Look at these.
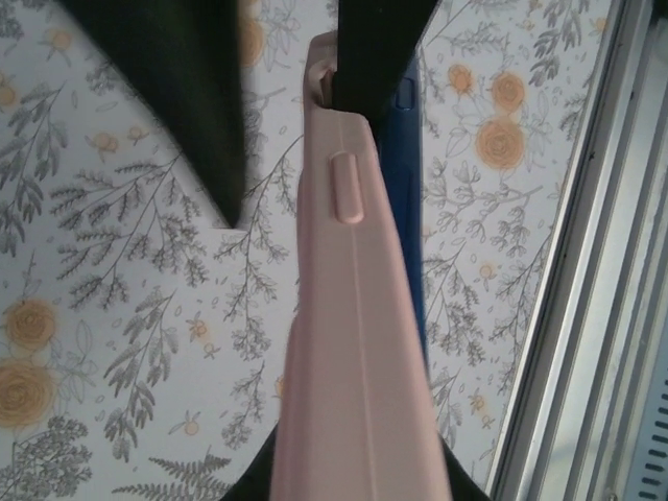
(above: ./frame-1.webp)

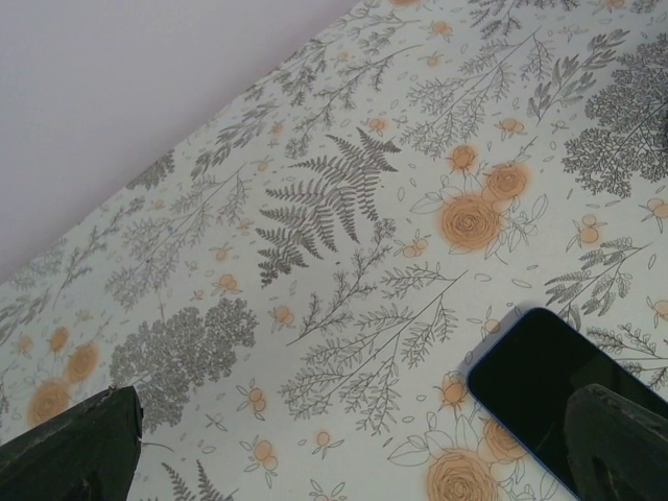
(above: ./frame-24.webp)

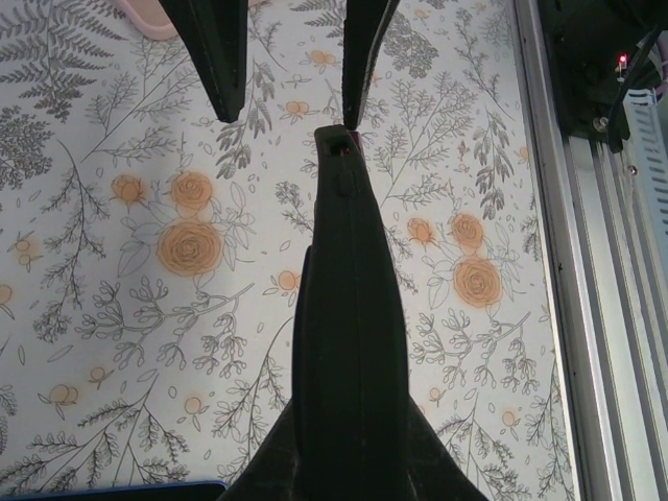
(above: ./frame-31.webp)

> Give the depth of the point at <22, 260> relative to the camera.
26.3 cm
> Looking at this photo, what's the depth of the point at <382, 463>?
6.4 cm
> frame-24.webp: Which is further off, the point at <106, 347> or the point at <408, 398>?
The point at <106, 347>
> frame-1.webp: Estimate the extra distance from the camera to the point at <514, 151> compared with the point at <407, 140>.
25.1 cm
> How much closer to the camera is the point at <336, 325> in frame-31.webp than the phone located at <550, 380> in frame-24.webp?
19.0 cm
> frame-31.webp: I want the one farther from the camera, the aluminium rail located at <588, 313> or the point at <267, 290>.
The aluminium rail located at <588, 313>
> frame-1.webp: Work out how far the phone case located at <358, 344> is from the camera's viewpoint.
4.4 cm
